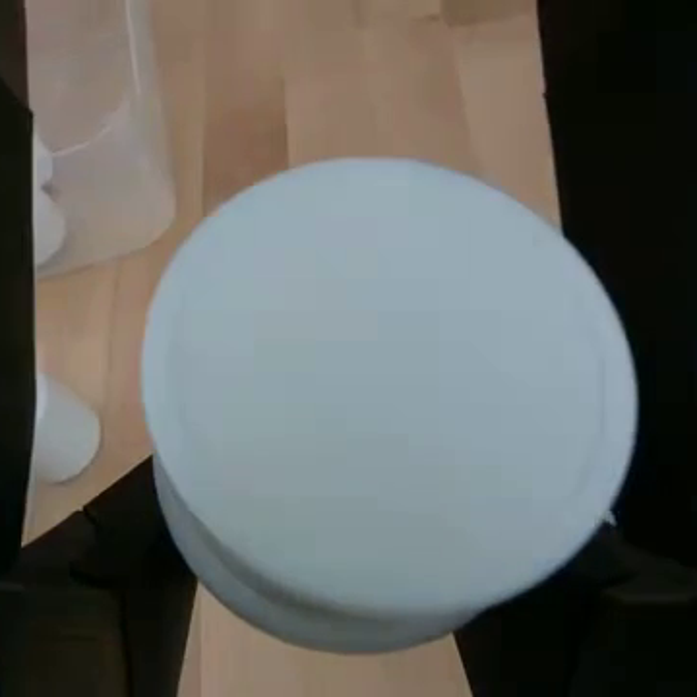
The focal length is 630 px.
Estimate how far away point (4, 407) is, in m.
0.067
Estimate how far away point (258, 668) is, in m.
0.227
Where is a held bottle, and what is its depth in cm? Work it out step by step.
Location: (388, 395)
Opposite edges: (152, 438), (632, 362)
Size in the image = √((632 − 152)² + (438 − 362)²) = 486 px
Actual size ≈ 4.3 cm
Depth = focal length × actual size / size in the image = 630 × 4.3 / 486 = 5.6 cm
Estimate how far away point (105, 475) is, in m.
0.276
